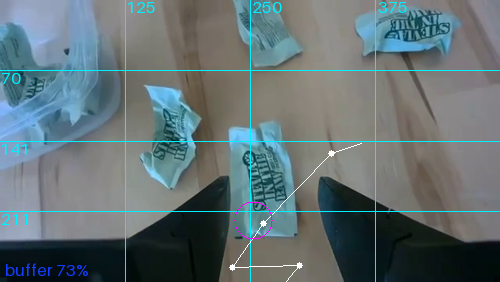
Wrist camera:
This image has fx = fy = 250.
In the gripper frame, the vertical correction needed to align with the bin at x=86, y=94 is 3.6 centimetres up.
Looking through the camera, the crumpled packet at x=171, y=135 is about 14.4 centimetres away.
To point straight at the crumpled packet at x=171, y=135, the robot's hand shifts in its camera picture up.
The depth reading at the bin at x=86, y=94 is 12.3 centimetres.
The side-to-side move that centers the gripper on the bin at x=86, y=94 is 9.1 centimetres left.
